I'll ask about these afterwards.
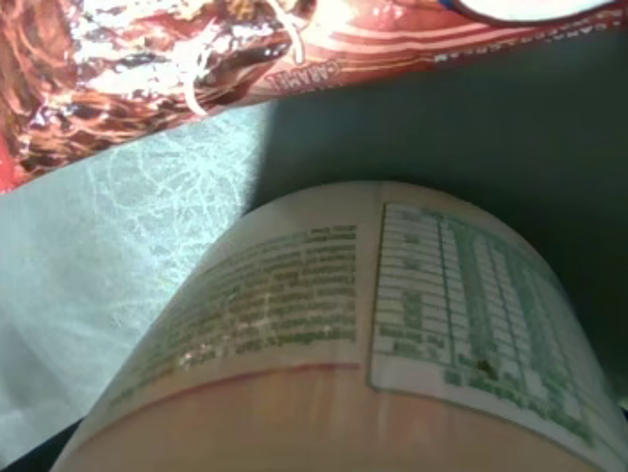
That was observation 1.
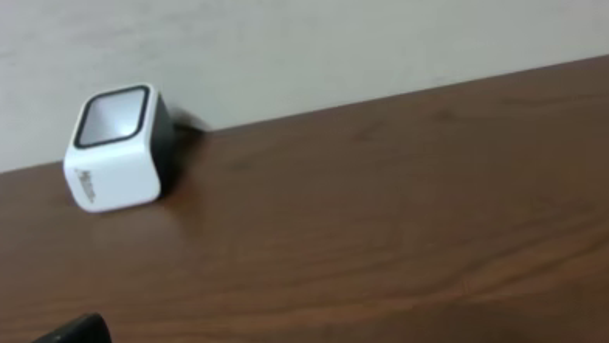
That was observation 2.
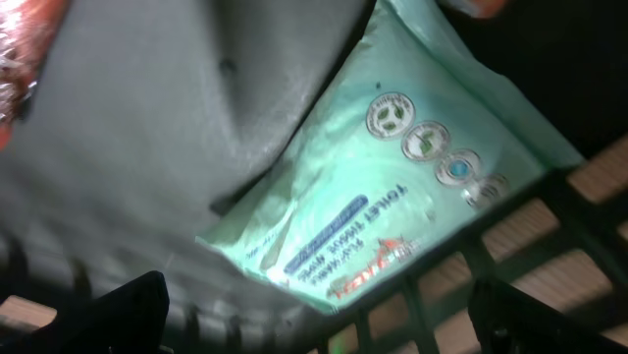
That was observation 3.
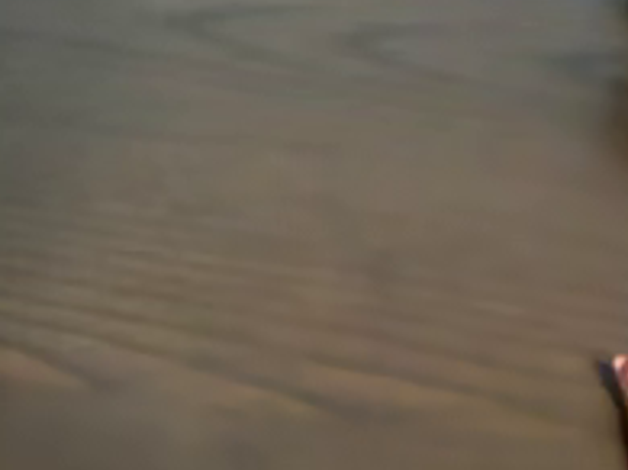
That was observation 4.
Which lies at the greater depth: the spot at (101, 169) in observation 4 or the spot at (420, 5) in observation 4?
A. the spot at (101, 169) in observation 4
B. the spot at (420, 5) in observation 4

B. the spot at (420, 5) in observation 4

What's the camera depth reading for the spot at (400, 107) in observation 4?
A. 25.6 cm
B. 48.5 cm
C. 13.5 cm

B. 48.5 cm

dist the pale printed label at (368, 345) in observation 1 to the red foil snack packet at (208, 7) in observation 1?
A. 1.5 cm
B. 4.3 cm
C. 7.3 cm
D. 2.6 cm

B. 4.3 cm

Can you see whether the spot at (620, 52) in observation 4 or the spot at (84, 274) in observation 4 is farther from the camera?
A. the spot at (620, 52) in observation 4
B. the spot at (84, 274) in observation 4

A. the spot at (620, 52) in observation 4

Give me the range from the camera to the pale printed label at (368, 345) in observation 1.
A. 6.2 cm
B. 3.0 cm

A. 6.2 cm

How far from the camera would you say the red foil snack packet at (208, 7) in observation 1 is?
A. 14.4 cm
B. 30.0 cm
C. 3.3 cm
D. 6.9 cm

D. 6.9 cm

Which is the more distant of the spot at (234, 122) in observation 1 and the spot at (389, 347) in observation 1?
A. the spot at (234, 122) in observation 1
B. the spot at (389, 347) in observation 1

A. the spot at (234, 122) in observation 1

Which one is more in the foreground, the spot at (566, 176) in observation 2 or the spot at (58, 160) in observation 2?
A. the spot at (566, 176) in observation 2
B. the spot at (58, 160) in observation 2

A. the spot at (566, 176) in observation 2

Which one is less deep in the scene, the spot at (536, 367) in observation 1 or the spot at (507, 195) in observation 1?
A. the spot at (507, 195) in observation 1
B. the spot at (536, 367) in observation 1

B. the spot at (536, 367) in observation 1

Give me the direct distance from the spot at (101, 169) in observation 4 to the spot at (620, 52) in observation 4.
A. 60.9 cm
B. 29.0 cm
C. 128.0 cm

B. 29.0 cm

